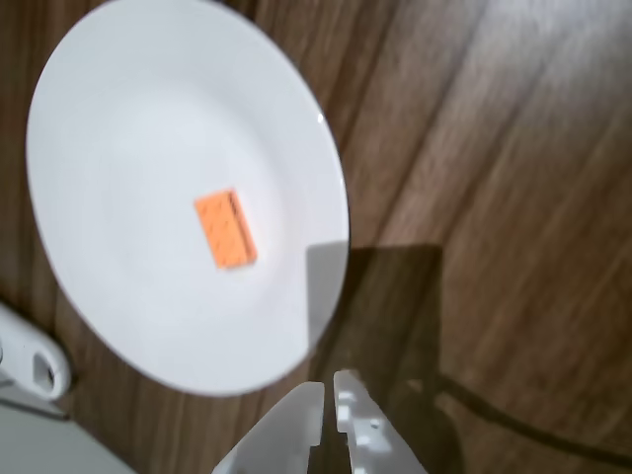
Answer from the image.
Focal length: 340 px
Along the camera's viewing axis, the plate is 181 millimetres out.
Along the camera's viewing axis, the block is 159 millimetres out.
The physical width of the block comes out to 21 millimetres.
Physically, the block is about 37 millimetres in length.
